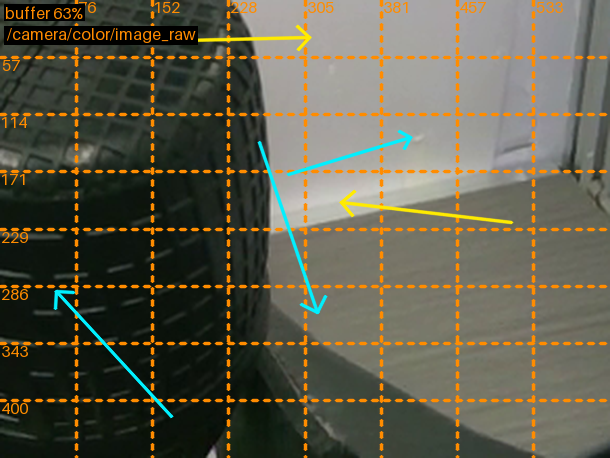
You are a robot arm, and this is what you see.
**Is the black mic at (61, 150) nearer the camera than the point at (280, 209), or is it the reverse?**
black mic at (61, 150)

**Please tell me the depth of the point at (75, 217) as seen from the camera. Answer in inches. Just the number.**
2.9

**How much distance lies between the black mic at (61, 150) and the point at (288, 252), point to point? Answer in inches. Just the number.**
25.7

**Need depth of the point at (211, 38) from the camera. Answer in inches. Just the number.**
3.3

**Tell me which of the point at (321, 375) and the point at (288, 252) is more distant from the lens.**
point at (288, 252)

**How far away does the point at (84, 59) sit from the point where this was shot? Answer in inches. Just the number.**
3.1

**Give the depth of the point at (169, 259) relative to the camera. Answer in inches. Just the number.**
3.2

